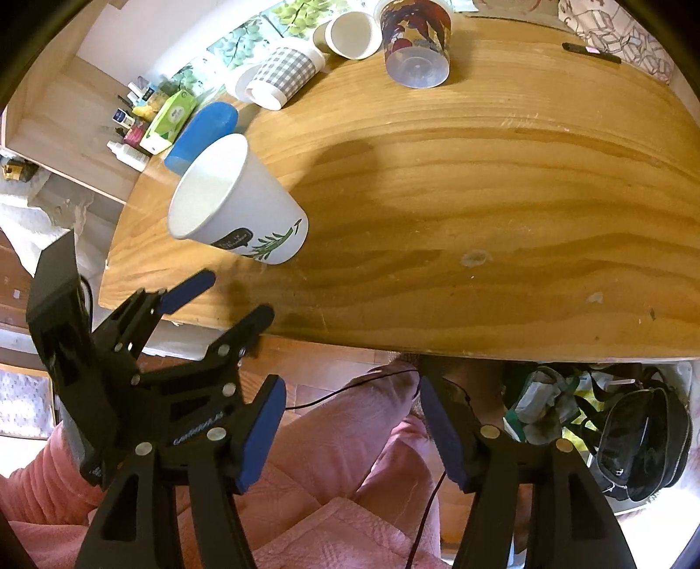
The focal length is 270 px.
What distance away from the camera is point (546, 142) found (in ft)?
0.440

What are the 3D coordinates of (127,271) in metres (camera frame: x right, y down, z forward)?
(-0.385, -0.064, 0.343)

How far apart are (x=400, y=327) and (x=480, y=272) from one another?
56mm

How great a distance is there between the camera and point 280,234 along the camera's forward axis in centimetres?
16.5

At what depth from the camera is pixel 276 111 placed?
0.829 feet

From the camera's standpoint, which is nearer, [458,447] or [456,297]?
[458,447]

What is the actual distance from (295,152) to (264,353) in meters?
0.995

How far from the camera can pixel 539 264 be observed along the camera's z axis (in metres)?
0.129

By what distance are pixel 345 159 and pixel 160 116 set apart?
0.489m

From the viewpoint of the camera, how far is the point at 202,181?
0.136 meters

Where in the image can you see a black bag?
[638,442]

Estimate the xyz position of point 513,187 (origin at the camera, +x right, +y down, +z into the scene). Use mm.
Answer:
(105, -79, 141)

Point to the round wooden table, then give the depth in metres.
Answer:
(502, 184), 0.144 metres

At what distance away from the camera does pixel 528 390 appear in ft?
1.572

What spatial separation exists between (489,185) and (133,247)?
20.26 inches

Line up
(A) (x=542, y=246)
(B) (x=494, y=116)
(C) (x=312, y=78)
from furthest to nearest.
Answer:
(C) (x=312, y=78) > (B) (x=494, y=116) > (A) (x=542, y=246)

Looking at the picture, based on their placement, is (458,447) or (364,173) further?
(364,173)

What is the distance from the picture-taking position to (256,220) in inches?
5.56

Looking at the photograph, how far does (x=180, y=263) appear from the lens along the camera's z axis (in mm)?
259
